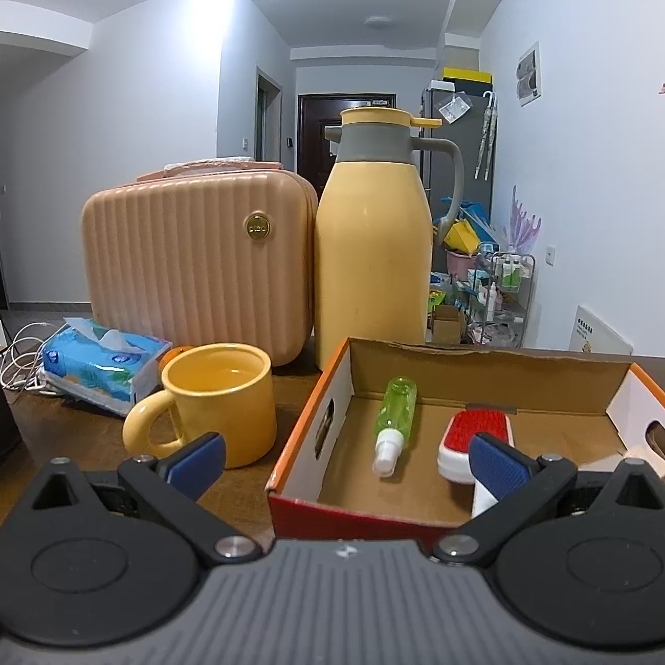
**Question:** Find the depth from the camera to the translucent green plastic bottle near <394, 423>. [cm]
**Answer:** The translucent green plastic bottle near <394, 423> appears at a camera distance of 32.3 centimetres.

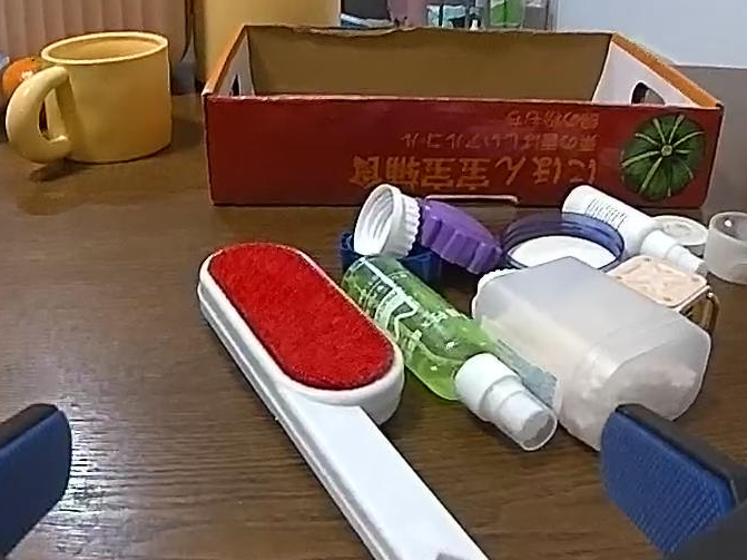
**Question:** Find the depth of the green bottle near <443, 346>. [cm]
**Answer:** The green bottle near <443, 346> appears at a camera distance of 32.7 centimetres.

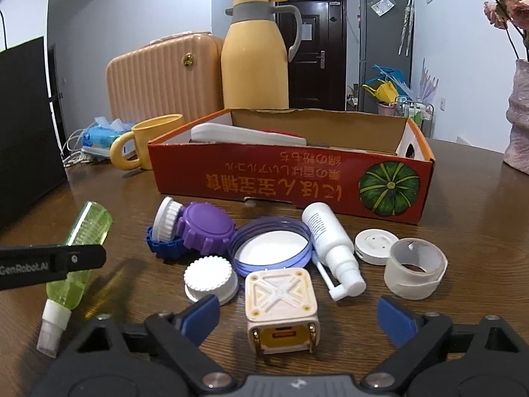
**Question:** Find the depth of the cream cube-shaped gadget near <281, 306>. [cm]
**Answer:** The cream cube-shaped gadget near <281, 306> appears at a camera distance of 14.6 centimetres.

